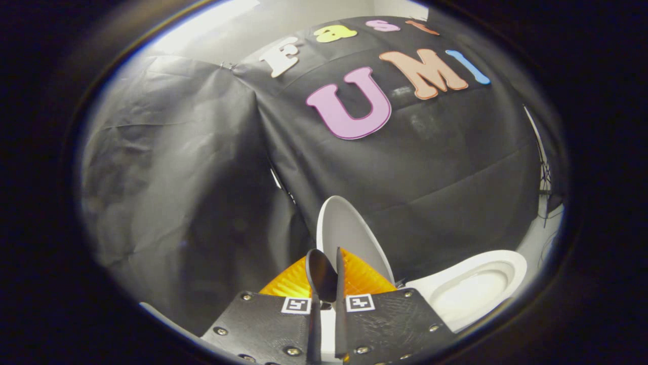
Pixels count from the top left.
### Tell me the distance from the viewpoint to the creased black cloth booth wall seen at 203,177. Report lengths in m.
~0.323 metres

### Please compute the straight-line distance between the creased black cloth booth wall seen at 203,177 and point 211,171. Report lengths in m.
~0.032 metres

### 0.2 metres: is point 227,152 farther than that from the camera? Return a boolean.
true

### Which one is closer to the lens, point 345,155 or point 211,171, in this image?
point 211,171

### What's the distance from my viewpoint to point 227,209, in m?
~0.363 metres

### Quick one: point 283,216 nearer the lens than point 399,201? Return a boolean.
true

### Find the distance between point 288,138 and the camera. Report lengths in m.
~0.657 metres

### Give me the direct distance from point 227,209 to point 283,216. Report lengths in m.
~0.195 metres

